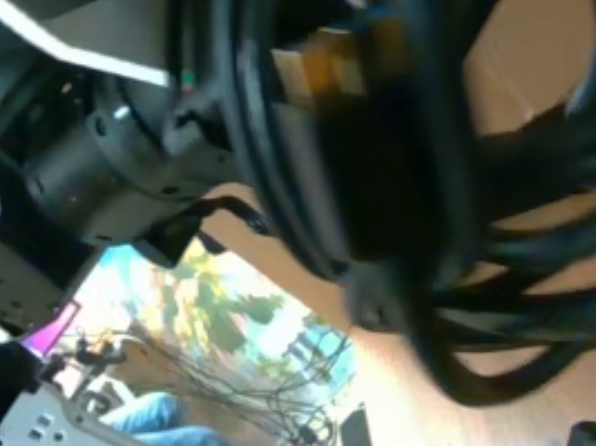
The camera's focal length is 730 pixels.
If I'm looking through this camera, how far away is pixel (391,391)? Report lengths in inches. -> 33.0 in
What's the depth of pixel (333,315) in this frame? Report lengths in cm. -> 105.7 cm
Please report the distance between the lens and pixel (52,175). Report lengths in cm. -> 23.7 cm
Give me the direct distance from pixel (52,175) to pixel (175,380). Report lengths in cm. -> 233.3 cm
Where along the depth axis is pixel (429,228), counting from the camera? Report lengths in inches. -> 4.8 in
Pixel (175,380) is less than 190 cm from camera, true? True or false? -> False
